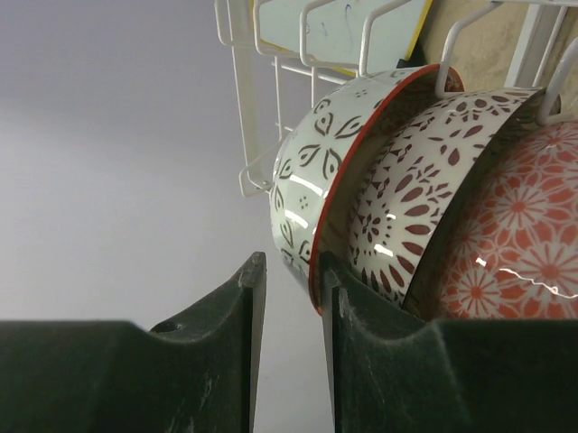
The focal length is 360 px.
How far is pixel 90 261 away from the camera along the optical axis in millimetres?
531

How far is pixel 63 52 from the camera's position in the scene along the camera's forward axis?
1.588ft

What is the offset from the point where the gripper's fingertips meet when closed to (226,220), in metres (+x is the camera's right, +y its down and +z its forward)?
(-0.102, -0.017, 0.382)

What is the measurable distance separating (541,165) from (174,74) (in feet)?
1.657

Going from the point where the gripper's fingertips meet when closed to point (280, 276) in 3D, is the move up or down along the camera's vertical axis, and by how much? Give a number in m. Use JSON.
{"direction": "down", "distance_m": 0.070}

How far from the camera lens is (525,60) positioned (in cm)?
23.2

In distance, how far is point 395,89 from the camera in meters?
0.116

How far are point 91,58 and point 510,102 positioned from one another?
0.552 metres

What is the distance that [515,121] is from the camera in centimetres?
10.8

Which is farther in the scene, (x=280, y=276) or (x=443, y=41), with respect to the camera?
(x=280, y=276)

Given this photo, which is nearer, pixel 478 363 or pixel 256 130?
pixel 478 363

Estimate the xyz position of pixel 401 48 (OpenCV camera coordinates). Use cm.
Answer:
(12.3, -20.0, 40.6)

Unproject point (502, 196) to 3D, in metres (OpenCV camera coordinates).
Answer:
(0.055, -0.007, 0.093)

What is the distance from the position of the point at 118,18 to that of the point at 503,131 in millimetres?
546

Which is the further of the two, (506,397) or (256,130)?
(256,130)

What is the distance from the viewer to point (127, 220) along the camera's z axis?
1.721 feet

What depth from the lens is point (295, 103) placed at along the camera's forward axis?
1.656ft

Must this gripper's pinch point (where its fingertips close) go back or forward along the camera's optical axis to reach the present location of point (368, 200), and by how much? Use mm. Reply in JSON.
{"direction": "back", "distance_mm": 34}

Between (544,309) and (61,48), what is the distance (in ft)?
2.004

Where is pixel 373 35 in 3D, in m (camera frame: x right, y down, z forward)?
(0.091, -0.215, 0.408)

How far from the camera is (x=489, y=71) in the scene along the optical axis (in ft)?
0.959

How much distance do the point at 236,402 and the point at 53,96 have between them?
0.572 meters

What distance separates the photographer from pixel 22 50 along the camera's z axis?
1.576ft

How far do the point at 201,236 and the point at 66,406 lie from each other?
51.8 centimetres

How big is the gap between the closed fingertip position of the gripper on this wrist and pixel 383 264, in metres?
0.050

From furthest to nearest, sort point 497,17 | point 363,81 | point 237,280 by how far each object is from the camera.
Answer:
1. point 497,17
2. point 363,81
3. point 237,280

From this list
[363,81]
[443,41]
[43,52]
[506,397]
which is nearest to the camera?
[506,397]
